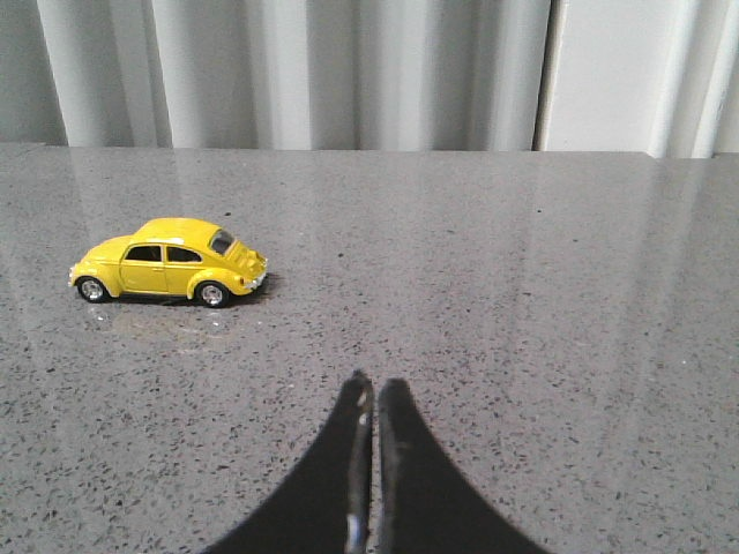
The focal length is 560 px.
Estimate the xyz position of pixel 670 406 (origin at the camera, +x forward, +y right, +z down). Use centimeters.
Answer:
(25.0, 13.0, 6.2)

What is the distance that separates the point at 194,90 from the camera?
635mm

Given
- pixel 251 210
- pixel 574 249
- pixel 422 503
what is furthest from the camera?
pixel 251 210

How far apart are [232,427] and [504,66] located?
52.0cm

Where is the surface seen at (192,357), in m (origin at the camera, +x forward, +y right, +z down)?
(0.281, -0.090, 0.046)

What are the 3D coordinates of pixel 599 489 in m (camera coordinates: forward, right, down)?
(0.208, 0.082, 0.082)

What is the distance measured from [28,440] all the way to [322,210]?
0.282 meters

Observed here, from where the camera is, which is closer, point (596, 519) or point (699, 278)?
point (596, 519)

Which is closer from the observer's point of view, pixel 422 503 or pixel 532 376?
pixel 422 503

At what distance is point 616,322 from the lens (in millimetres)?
314

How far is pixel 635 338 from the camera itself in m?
0.299

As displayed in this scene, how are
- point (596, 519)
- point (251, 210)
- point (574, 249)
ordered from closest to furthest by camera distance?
point (596, 519) → point (574, 249) → point (251, 210)

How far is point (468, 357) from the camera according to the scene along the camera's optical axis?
11.13 inches

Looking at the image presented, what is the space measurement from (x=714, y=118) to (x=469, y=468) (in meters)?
0.555

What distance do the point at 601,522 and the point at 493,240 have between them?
245 millimetres

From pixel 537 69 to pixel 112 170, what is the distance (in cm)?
45.5

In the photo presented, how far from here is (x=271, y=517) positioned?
0.069 metres

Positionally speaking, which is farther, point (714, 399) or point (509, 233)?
point (509, 233)

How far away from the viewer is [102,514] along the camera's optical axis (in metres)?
0.197

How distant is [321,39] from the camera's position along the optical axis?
24.08 inches

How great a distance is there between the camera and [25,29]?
2.117 ft

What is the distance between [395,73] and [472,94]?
3.68 inches

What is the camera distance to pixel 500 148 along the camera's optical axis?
0.657m
